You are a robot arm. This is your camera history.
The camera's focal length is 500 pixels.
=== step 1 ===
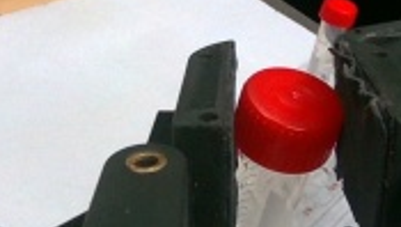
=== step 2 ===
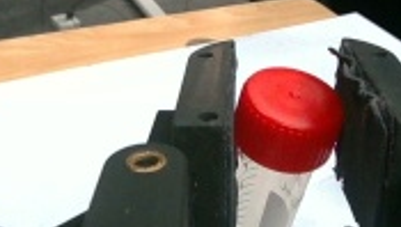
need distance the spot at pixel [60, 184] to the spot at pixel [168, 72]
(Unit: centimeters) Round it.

approx 17 centimeters

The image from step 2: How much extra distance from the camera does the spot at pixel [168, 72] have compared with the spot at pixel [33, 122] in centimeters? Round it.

About 9 centimeters further away.

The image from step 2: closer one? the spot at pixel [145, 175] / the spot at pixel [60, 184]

The spot at pixel [145, 175] is nearer.

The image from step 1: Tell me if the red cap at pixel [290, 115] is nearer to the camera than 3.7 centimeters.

Nope.

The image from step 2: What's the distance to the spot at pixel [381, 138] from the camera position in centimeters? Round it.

Roughly 8 centimeters.

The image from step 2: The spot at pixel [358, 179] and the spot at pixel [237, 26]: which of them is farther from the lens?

The spot at pixel [237, 26] is the farther one.

